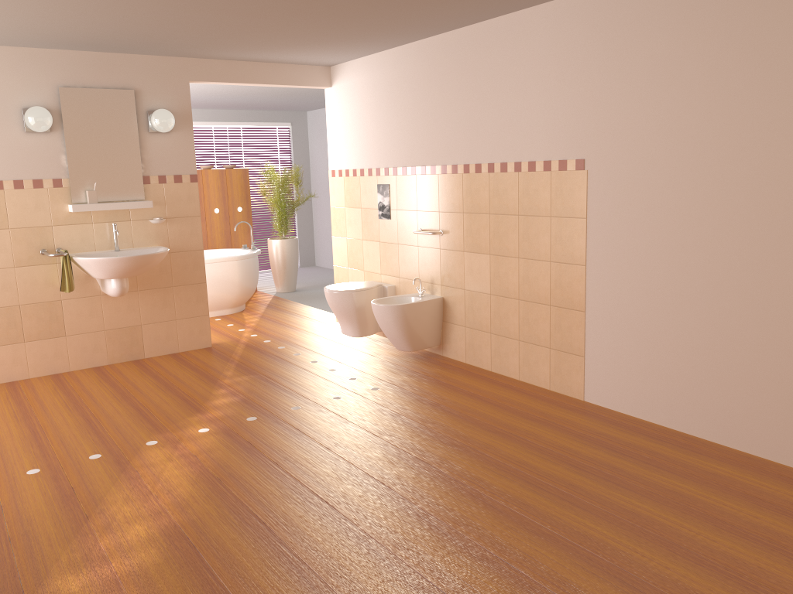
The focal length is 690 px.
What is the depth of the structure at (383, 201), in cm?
548.5
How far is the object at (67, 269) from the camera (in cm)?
478.2
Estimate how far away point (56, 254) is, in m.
4.710
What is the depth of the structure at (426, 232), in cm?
501.0
